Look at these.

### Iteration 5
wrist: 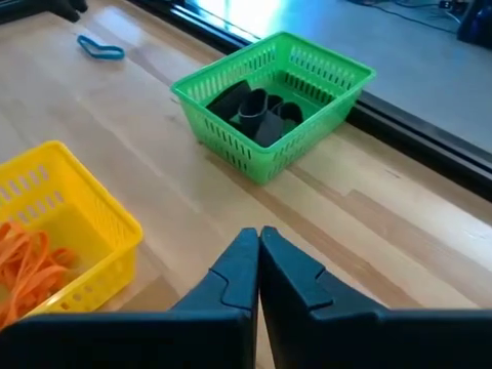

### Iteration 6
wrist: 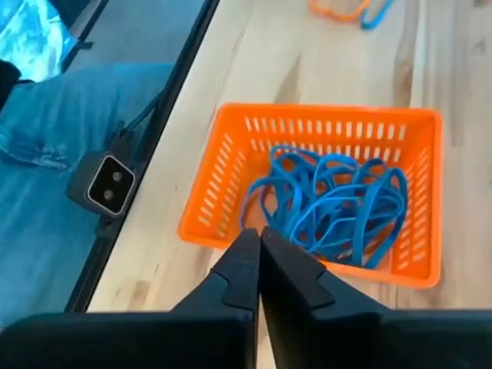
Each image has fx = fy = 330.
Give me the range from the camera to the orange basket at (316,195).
235 millimeters
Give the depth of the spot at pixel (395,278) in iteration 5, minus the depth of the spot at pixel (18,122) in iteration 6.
-249 millimeters
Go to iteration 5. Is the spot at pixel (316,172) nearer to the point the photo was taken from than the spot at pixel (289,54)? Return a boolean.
true
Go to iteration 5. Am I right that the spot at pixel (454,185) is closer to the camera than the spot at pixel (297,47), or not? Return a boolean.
true
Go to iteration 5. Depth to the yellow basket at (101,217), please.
221 millimeters
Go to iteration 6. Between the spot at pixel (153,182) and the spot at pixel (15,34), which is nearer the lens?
the spot at pixel (153,182)
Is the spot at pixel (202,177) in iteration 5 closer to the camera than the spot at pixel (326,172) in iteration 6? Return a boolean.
false
